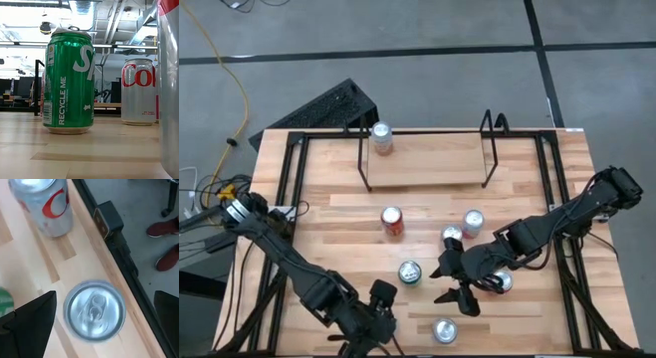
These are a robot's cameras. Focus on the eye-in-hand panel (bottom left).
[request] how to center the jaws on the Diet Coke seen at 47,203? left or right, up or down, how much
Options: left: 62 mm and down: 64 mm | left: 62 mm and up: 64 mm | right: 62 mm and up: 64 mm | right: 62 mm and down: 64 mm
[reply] left: 62 mm and up: 64 mm
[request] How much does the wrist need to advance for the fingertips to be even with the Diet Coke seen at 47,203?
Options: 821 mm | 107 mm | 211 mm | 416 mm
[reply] 107 mm
